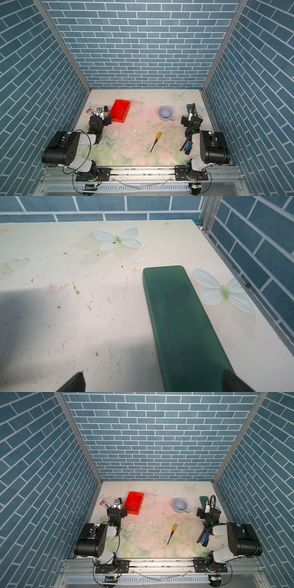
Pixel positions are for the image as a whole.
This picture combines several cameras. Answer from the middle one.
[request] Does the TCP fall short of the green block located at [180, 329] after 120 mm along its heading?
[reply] no
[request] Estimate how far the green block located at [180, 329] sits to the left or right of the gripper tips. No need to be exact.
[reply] My estimate is 0.04 m to the right.
